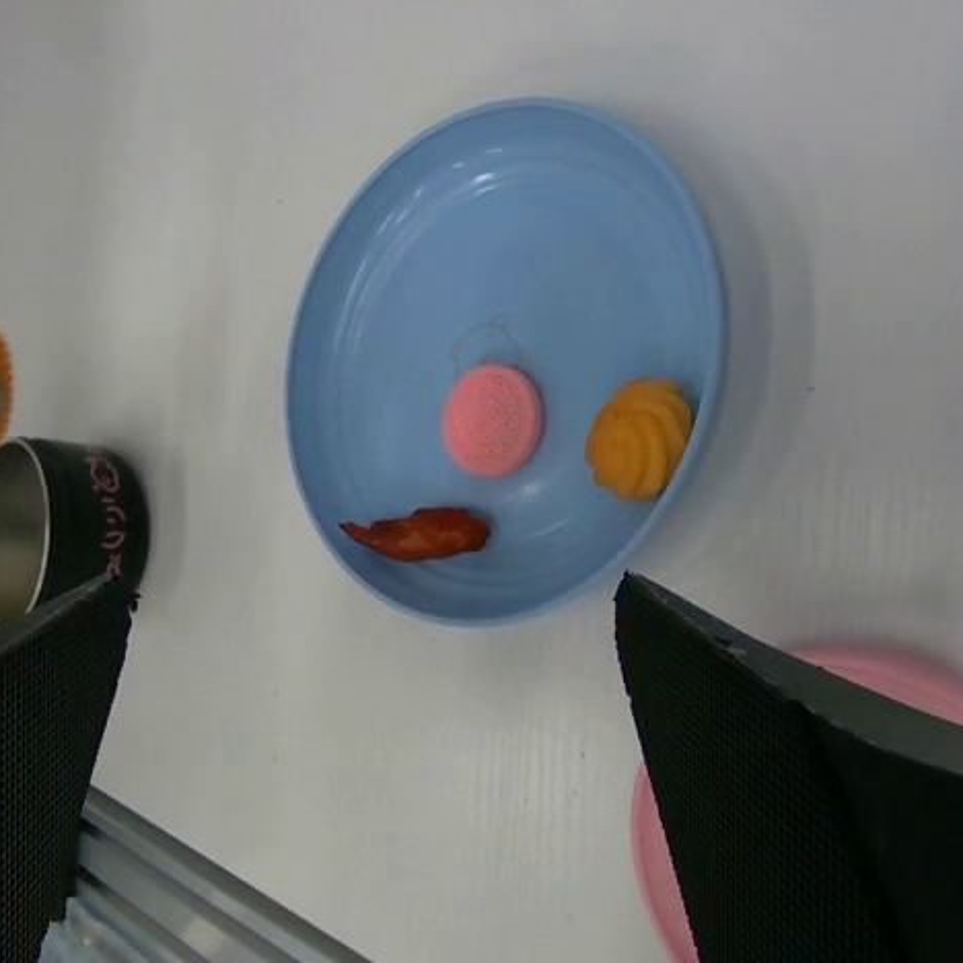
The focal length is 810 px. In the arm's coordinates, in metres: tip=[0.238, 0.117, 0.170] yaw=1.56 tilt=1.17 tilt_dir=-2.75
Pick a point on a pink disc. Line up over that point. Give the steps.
Pink disc: pixel (494, 406)
Where the gripper would land: (698, 587)
Offset right in the image ≈ -0.072 m
Offset up in the image ≈ 0.069 m
Image right, in the arm's axes = (cos(yaw), sin(yaw)) = (cos(1.56), sin(1.56)) = (0.011, 1.000)
Image up, in the arm's axes = (-sin(yaw), cos(yaw)) = (-1.000, 0.011)
Move = offset right × image right + offset up × image up = -0.072 × (0.011, 1.000) + 0.069 × (-1.000, 0.011) = (-0.070, -0.071) m
Target = tip + move = (0.238, 0.117) + (-0.070, -0.071) = (0.168, 0.046) m
Length of the move = √((-0.070)² + (-0.071)²) = 0.100 m
Lined up to begin with (within 0.02 m)? 0.100 ≥ 0.02, so no
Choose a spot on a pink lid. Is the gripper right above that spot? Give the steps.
Pink lid: pixel (910, 680)
Where the gripper would land: (698, 587)
Offset right in the image ≈ 0.061 m
Offset up in the image ≈ -0.024 m
Image right, in the arm's axes = (cos(yaw), sin(yaw)) = (cos(1.56), sin(1.56)) = (0.011, 1.000)
Image up, in the arm's axes = (-sin(yaw), cos(yaw)) = (-1.000, 0.011)
Move = offset right × image right + offset up × image up = 0.061 × (0.011, 1.000) + (-0.024) × (-1.000, 0.011) = (0.025, 0.061) m
Target = tip + move = (0.238, 0.117) + (0.025, 0.061) = (0.263, 0.178) m
Length of the move = √(0.025² + 0.061²) = 0.066 m
Lined up (within 0.02 m)? 0.066 ≥ 0.02, so no
